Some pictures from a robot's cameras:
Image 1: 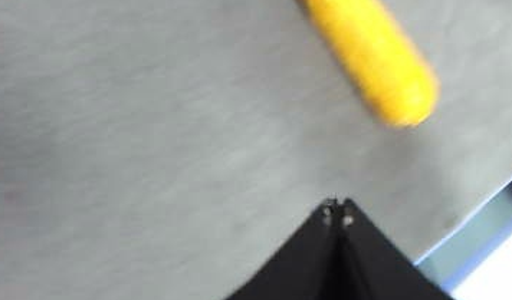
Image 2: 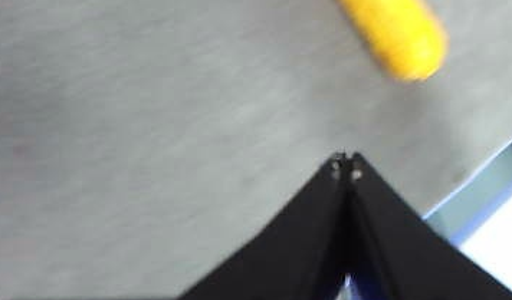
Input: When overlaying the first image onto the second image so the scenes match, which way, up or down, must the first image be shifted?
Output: Up.
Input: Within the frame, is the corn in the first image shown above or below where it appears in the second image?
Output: Below.
